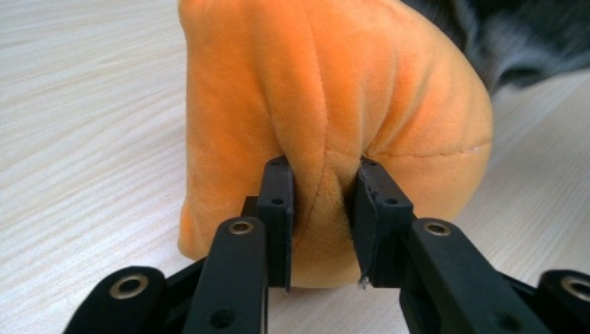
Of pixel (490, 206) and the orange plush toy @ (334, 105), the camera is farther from pixel (490, 206).
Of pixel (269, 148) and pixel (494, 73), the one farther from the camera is pixel (494, 73).
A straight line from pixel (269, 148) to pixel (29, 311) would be 5.1 inches long.
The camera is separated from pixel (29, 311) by 5.1 inches.
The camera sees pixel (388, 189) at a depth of 3.2 inches.
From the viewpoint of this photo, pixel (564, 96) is 10.4 inches away.
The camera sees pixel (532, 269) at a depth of 6.4 inches.
